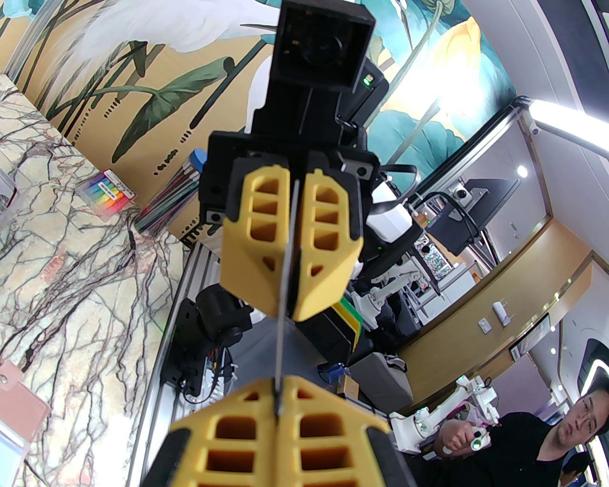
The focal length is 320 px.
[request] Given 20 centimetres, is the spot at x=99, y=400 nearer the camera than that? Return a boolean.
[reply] False
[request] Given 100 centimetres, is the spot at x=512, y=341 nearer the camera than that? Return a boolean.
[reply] False
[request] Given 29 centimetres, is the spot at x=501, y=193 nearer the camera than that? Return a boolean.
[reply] False
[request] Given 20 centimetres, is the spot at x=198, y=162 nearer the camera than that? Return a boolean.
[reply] False
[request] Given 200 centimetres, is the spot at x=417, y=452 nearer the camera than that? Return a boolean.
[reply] True
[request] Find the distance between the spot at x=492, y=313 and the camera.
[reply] 246.3 centimetres
